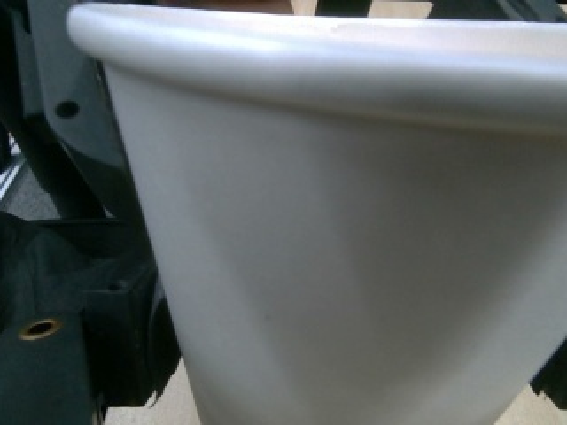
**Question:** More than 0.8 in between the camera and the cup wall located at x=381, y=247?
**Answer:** Yes.

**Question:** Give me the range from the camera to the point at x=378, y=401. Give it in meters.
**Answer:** 0.060 m.

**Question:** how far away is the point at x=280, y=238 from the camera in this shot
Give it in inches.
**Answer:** 1.7 in.

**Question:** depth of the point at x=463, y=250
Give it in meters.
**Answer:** 0.041 m.

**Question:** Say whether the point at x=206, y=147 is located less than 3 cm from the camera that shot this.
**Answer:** No.

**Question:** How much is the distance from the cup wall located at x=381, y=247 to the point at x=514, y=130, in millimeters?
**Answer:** 17 mm.

